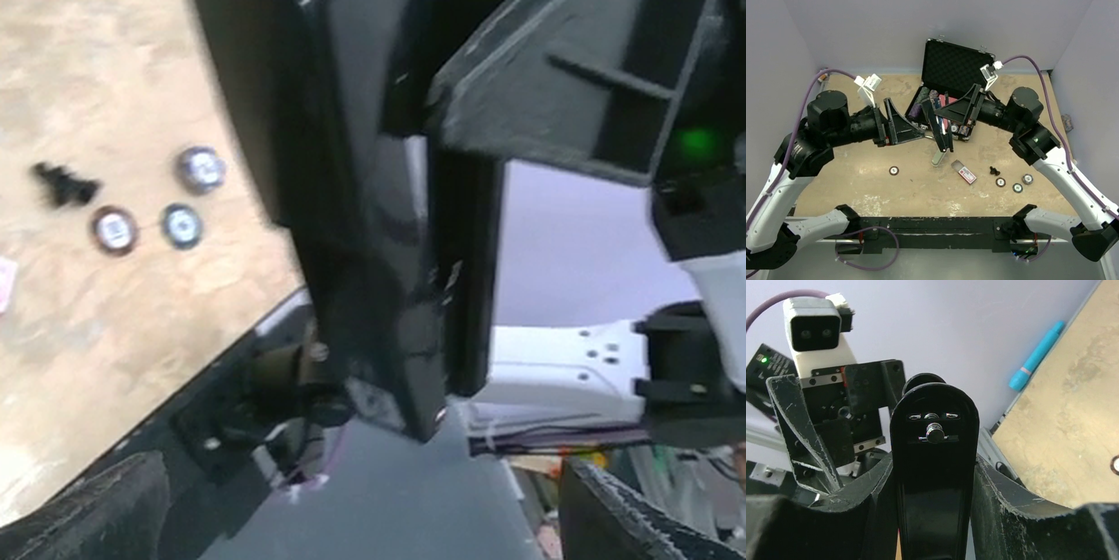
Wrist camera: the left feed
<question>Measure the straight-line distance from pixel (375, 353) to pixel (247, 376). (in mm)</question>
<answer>509 millimeters</answer>
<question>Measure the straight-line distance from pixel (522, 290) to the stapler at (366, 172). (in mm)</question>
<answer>750 millimeters</answer>
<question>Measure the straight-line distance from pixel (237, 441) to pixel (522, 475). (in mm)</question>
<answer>515 millimeters</answer>
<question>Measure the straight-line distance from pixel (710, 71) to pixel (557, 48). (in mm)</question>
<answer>141 millimeters</answer>
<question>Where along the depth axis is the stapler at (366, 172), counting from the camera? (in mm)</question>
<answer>141 millimeters</answer>
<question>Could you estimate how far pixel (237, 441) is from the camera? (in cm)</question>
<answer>64.9 centimeters</answer>
